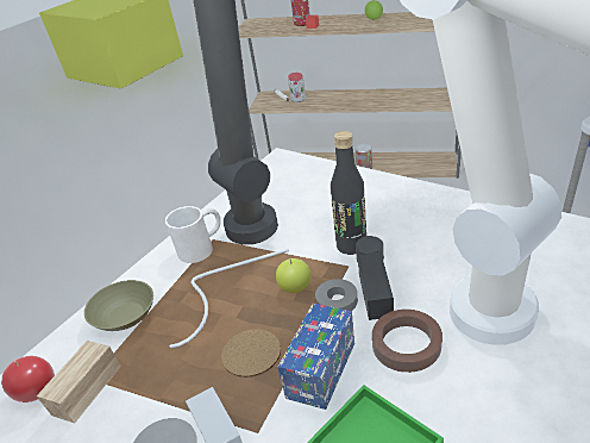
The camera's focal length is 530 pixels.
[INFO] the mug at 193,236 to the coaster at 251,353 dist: 28cm
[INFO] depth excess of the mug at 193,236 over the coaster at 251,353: 18cm
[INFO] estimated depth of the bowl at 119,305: 96cm
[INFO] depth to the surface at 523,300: 80cm
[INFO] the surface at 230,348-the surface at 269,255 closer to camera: the surface at 230,348
